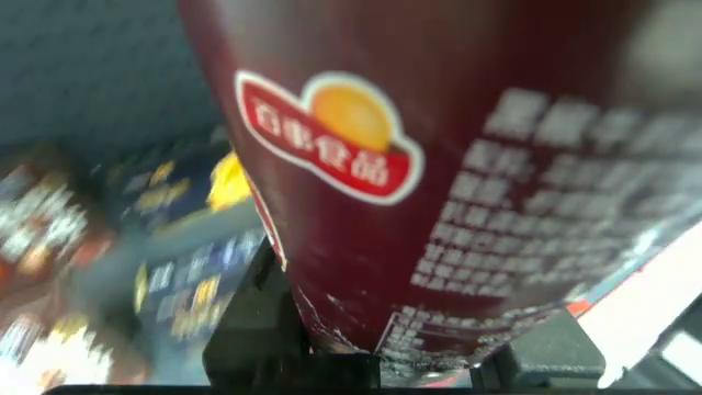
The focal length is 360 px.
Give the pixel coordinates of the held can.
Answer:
[439,165]

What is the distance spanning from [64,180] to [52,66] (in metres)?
0.110

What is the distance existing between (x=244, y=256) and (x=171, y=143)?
0.721 ft

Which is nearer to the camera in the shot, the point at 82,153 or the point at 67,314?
the point at 67,314

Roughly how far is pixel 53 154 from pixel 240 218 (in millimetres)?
207

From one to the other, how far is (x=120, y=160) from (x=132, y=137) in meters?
0.030

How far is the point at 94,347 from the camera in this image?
26.6 cm

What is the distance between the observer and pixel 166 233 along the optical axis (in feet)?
1.535

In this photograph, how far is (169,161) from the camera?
41.7 cm

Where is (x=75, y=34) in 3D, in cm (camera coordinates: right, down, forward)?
(-25.0, -15.2, 33.6)

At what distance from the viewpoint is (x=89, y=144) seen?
40.0 cm

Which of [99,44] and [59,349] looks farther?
[99,44]

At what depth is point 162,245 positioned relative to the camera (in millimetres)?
453

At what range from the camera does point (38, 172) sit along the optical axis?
13.63 inches

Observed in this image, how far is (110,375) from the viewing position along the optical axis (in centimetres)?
29.2

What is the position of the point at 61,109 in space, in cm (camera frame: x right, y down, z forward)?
(-28.6, -9.2, 36.6)

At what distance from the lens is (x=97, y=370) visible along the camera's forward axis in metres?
0.281
